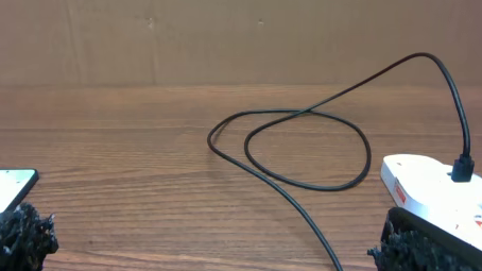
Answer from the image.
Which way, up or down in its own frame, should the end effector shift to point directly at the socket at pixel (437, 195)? Down
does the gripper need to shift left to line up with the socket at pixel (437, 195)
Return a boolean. False
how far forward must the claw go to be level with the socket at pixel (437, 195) 6.0 inches
